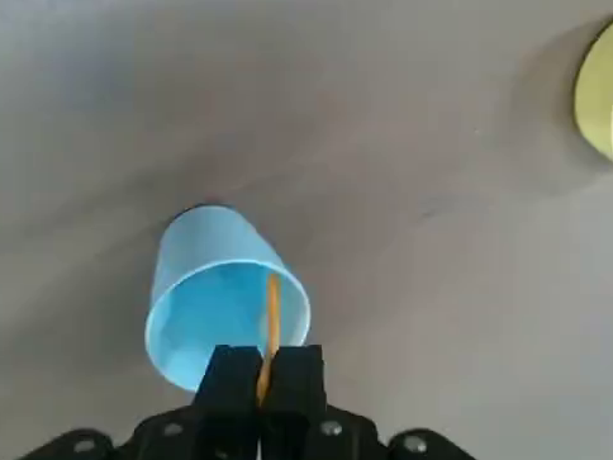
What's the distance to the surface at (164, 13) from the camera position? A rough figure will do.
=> Roughly 23cm from the viewpoint.
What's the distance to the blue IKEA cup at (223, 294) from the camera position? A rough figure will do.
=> Roughly 30cm from the viewpoint.
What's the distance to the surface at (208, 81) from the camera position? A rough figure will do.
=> Roughly 25cm from the viewpoint.
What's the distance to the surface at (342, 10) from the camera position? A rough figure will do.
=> Roughly 26cm from the viewpoint.
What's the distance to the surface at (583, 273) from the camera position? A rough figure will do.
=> Roughly 41cm from the viewpoint.
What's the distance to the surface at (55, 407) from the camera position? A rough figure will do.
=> Roughly 32cm from the viewpoint.
